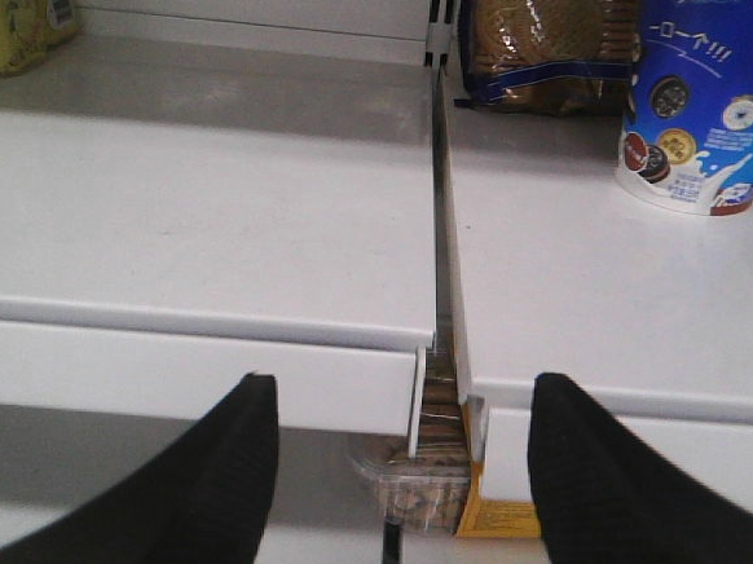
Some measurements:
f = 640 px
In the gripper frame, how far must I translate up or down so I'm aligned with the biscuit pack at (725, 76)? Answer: 47 mm up
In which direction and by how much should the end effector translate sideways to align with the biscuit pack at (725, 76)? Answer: 133 mm to the right
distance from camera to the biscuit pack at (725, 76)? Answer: 263 mm
